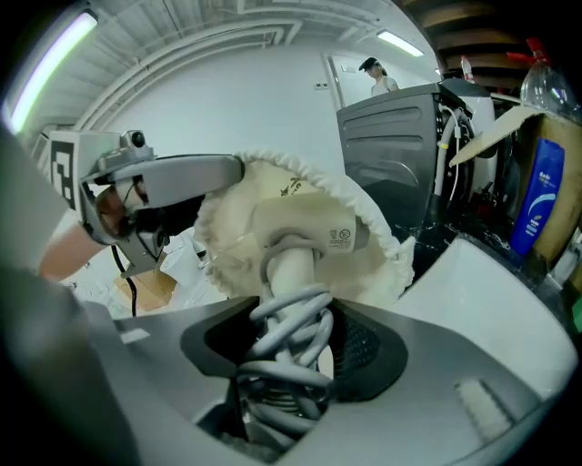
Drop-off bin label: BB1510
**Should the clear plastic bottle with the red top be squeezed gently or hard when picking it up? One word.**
Gently

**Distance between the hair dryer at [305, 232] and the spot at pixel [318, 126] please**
approximately 214.2 cm

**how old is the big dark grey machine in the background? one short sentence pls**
I can't tell its age from the photo.

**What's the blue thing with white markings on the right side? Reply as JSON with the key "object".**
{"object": "bottle"}

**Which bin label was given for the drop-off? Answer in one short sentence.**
The drop-off bin label is BB1510.

